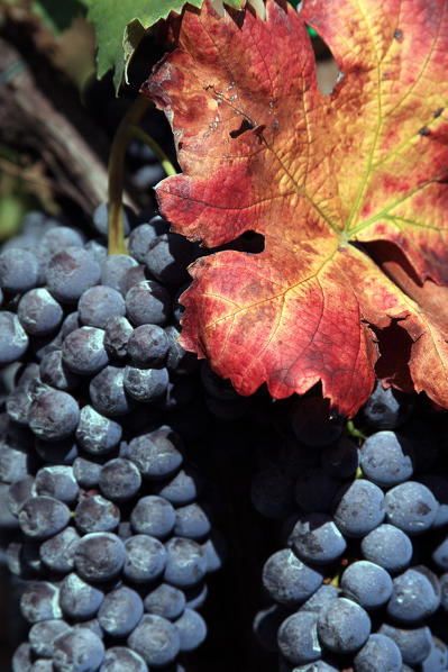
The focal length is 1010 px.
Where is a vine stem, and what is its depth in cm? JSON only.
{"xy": [118, 169], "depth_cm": 27.0}
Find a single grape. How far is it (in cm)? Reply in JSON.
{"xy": [290, 578], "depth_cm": 24.9}
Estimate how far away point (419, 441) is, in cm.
25.4
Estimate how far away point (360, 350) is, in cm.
23.4
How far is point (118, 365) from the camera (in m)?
0.254
